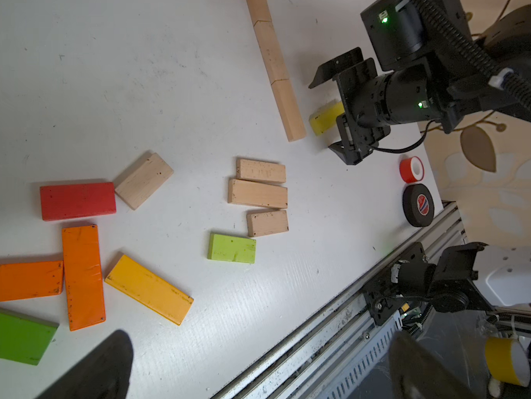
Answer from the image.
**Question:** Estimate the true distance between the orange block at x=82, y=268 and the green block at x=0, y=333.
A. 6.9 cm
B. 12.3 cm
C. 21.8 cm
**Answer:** A

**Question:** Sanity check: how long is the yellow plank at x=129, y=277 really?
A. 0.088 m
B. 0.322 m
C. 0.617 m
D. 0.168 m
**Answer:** A

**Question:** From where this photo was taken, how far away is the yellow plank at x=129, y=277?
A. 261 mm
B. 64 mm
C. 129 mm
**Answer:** A

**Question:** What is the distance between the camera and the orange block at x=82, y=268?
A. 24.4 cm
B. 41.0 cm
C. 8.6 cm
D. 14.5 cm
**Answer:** A

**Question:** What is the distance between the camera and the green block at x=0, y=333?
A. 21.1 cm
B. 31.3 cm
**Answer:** A

